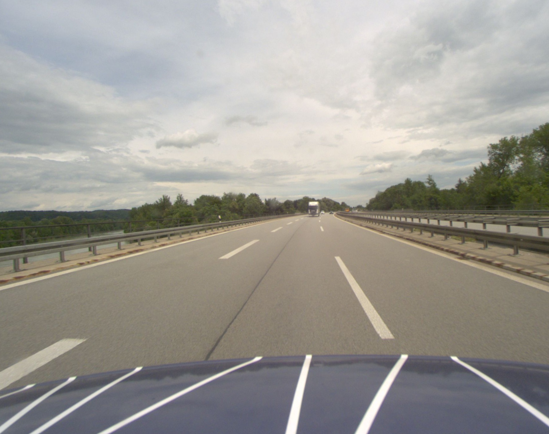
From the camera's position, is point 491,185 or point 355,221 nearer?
point 355,221

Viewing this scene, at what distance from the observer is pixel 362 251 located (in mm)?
10290

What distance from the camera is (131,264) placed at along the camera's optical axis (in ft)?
32.3

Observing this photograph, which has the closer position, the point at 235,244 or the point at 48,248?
the point at 48,248

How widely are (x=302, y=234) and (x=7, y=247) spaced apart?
13837mm

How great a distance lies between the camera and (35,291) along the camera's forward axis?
6.93 meters

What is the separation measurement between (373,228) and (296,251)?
37.8 feet

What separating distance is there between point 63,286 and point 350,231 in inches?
638

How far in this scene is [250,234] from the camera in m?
20.5

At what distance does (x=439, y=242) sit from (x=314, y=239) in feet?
20.7

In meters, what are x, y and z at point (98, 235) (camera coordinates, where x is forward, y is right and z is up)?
(12.44, -7.00, -0.75)

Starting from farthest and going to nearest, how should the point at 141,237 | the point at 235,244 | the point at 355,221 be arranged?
the point at 355,221 → the point at 235,244 → the point at 141,237

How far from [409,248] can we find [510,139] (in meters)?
76.6

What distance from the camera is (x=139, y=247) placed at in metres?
13.6

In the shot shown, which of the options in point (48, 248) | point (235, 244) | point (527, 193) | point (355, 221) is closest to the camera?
point (48, 248)

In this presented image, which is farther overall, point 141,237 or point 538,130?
point 538,130

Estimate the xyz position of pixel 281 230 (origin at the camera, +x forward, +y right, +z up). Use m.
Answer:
(23.12, 0.75, -1.13)

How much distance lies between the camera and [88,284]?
733cm

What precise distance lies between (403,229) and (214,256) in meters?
11.2

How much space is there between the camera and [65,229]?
1096 cm

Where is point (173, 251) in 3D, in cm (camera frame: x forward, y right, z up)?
(1257, -413, -146)

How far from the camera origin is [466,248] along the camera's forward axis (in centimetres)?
888

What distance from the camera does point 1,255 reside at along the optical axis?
25.0 ft
